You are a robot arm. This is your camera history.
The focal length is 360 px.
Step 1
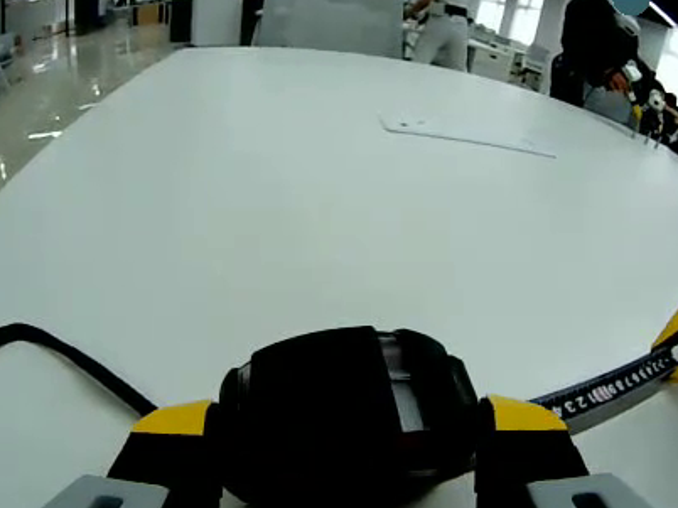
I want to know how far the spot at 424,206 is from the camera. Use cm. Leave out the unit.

31.3

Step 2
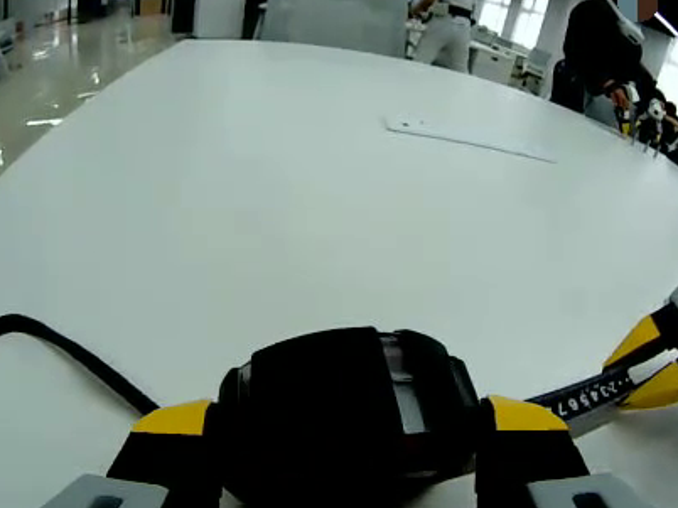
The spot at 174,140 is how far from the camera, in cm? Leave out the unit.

33.7

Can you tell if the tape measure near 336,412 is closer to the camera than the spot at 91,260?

Yes.

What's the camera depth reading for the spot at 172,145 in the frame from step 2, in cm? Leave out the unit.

32.8

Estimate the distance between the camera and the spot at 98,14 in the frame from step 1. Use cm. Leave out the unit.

362.7

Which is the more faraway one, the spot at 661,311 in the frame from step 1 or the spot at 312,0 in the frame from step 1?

spot at 312,0 in the frame from step 1

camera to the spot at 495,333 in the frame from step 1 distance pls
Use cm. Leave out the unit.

20.8

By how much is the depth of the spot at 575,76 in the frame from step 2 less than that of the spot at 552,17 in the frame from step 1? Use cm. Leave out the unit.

304.6

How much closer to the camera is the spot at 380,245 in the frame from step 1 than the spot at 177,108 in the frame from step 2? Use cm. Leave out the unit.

14.7

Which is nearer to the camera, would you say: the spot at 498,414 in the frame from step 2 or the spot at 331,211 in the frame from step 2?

spot at 498,414 in the frame from step 2

